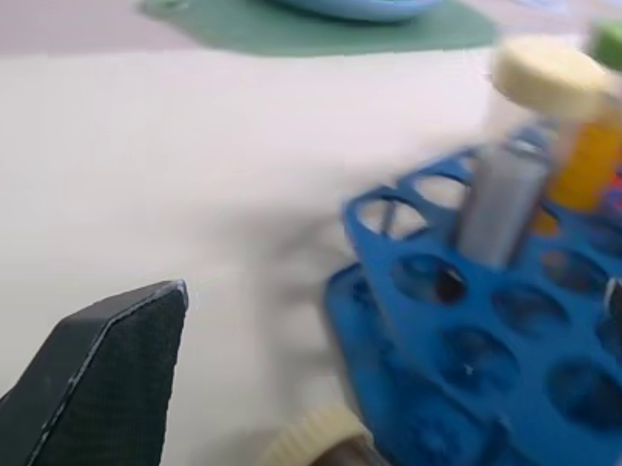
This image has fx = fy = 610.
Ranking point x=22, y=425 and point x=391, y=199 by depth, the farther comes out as point x=391, y=199.
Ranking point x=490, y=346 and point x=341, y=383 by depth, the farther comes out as point x=341, y=383.
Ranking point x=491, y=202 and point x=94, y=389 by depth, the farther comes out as point x=491, y=202.
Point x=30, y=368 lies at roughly 7.1 cm from the camera.
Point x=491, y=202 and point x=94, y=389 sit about 16.8 cm from each other.
